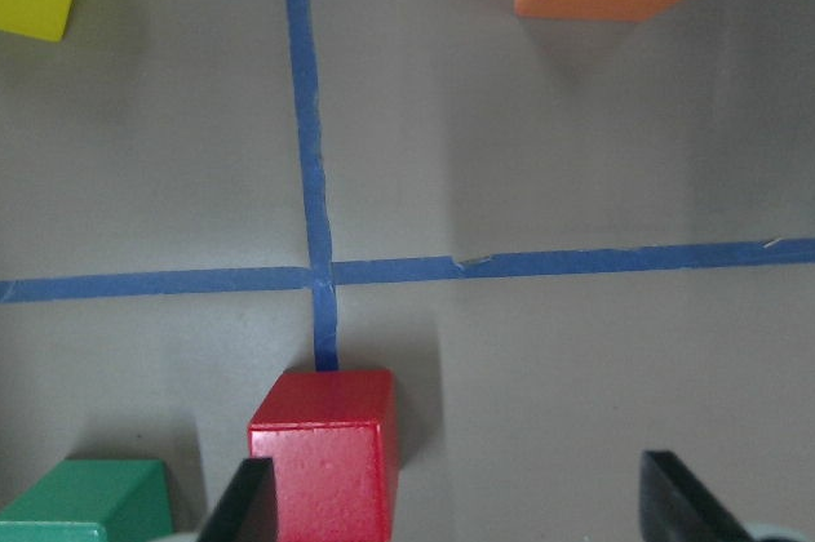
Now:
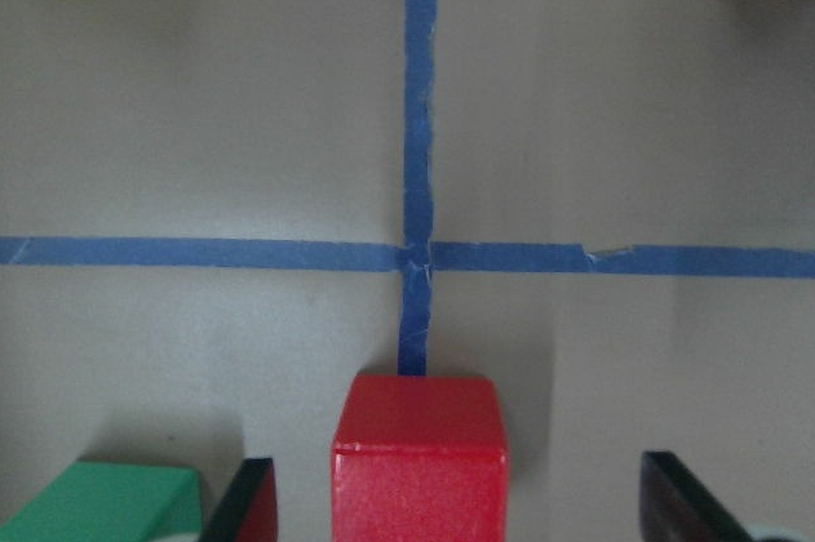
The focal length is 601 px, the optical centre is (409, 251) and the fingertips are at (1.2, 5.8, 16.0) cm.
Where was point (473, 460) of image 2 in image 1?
[356, 429]
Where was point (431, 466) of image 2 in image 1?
[325, 436]
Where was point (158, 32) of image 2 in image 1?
[102, 112]
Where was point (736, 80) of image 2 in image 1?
[557, 119]
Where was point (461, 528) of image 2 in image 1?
[352, 485]
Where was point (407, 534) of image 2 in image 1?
[310, 494]
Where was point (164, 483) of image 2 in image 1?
[134, 471]
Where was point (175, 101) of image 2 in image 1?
[120, 165]
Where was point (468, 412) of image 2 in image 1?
[361, 395]
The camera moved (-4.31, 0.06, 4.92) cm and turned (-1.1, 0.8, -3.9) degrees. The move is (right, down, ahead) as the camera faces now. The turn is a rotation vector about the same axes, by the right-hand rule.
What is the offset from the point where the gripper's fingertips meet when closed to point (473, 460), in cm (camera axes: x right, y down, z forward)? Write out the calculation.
In image 1: (356, 429)
Lens distortion: small
With the camera's turn undone = (356, 429) rotated by (1.1, -0.8, 3.9) degrees = (336, 413)
Parallax in x = 336 - 473 = -137 px
Pixels from centre = 336 - 409 = -73 px
Depth = (focal length * move right - pixels from centre * move ahead) / parallax = (601 * (-4.31) - (-73) * 4.92) / (-137) = (-2590.31 - (-359.16)) / (-137) = -2231.15 / (-137) = 16.3 cm
Right of the camera = (x - centre x) * depth / focal length = (473 - 409) * 16.3 / 601 = 1.7 cm
Down from the camera = (y - centre y) * depth / focal length = (460 - 251) * 16.3 / 601 = 5.7 cm
Offset = (right, down, depth) - fingertips = (1.7, 5.7, 16.3) - (1.2, 5.8, 16.0) = (0.5, -0.1, 0.3) cm
Between the fingers? yes
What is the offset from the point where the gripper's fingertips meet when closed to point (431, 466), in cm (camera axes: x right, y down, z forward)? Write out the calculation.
In image 1: (325, 436)
Lens distortion: small
With the camera's turn undone = (325, 436) rotated by (1.1, -0.8, 3.9) degrees = (305, 417)
Parallax in x = 305 - 431 = -126 px
Pixels from centre = 305 - 409 = -104 px
Depth = (focal length * move right - pixels from centre * move ahead) / parallax = (601 * (-4.31) - (-104) * 4.92) / (-126) = (-2590.31 - (-511.68)) / (-126) = -2078.63 / (-126) = 16.5 cm
Right of the camera = (x - centre x) * depth / focal length = (431 - 409) * 16.5 / 601 = 0.6 cm
Down from the camera = (y - centre y) * depth / focal length = (466 - 251) * 16.5 / 601 = 5.9 cm
Offset = (right, down, depth) - fingertips = (0.6, 5.9, 16.5) - (1.2, 5.8, 16.0) = (-0.6, 0.1, 0.5) cm
Between the fingers? yes
